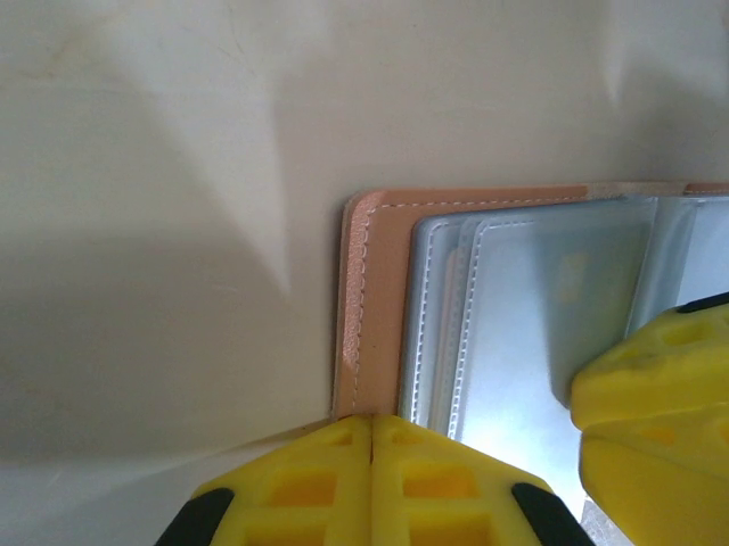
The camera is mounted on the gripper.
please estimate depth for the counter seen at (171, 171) Around 6.4 cm.
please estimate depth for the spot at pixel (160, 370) Around 7.2 cm.
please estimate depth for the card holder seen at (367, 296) Around 8.3 cm.
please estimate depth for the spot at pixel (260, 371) Around 8.1 cm.
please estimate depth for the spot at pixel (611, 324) Around 11.6 cm.
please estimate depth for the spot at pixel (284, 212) Around 7.4 cm.
